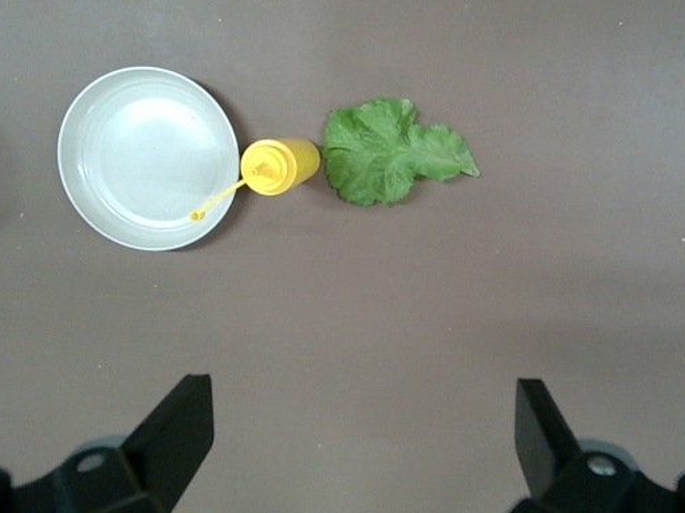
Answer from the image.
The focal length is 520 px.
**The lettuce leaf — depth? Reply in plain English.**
It's 56.4 cm away.

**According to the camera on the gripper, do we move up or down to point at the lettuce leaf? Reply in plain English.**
The gripper should go up.

